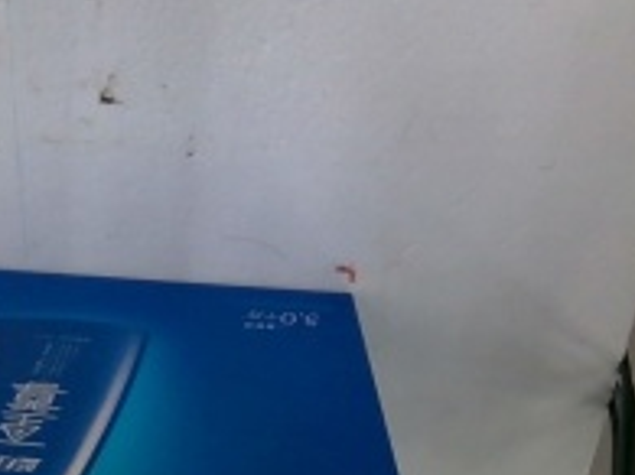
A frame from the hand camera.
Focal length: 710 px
### How much distance separates the camera from pixel (437, 82) (centimetres)? Reply in plain English.
It's 30.4cm away.

### How much distance separates the camera from pixel (578, 14) (centimetres)? Reply in plain English.
It's 30.0cm away.

### How much distance separates the camera from pixel (278, 203) (centimetres)? Reply in plain English.
It's 31.7cm away.

### How much distance separates the camera from pixel (11, 24) (centimetres)? Reply in plain English.
It's 27.5cm away.

### How much distance separates the camera from pixel (398, 313) (centimetres)? Reply in plain English.
It's 34.5cm away.

